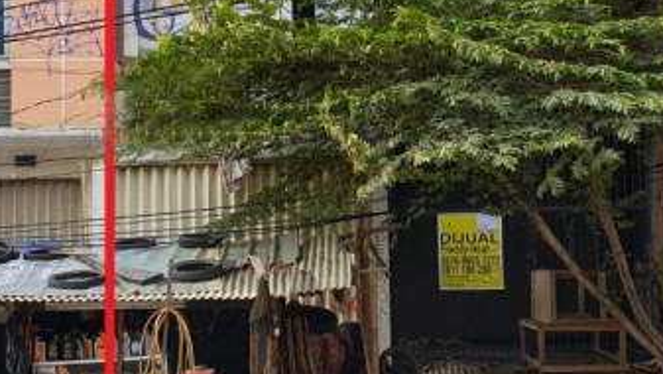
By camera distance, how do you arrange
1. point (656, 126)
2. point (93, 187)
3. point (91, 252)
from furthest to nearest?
point (93, 187)
point (91, 252)
point (656, 126)

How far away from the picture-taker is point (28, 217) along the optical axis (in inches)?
626

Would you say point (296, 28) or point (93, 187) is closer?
point (296, 28)

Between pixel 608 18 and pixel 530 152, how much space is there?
1.94 m

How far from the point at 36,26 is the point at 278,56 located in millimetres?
7345

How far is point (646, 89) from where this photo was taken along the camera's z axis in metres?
8.66

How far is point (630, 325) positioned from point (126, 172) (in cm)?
553

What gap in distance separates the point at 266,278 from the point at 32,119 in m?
6.96

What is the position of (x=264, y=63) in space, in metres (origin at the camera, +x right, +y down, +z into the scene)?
(-0.58, -1.06, 9.67)

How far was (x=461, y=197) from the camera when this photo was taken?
14799mm

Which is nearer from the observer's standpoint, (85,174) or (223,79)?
(223,79)

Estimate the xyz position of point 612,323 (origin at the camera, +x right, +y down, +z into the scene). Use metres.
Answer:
(3.33, 1.63, 13.31)

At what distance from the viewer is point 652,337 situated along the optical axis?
1091 cm

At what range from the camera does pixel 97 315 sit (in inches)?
430

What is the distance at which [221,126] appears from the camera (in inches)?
380

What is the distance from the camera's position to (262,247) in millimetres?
10657

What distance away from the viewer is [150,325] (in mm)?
10535

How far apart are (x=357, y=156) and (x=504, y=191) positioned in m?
2.25

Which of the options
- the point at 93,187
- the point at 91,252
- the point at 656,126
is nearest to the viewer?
the point at 656,126

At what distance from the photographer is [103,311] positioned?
10710 mm

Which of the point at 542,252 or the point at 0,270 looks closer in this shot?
the point at 0,270

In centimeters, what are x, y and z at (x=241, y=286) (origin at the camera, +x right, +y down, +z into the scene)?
(-80, 88, 980)

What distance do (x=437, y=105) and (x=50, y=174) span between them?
804 centimetres
